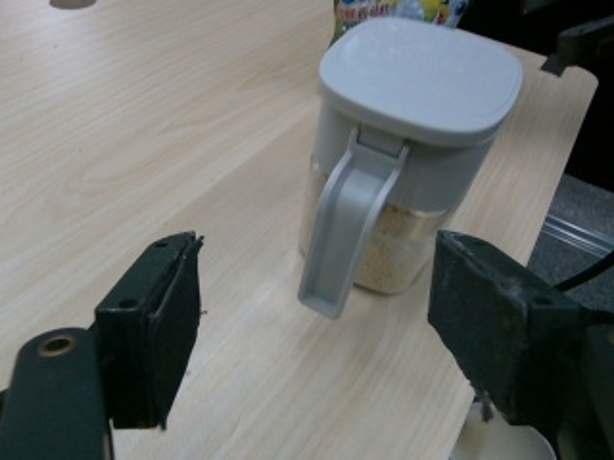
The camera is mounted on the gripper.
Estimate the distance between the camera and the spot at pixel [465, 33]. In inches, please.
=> 7.6
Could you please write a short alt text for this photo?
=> A lidded container of grainy contents stands on a wooden table between two gripper fingers.
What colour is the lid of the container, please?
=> The lid is light grey.
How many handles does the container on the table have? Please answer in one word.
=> One
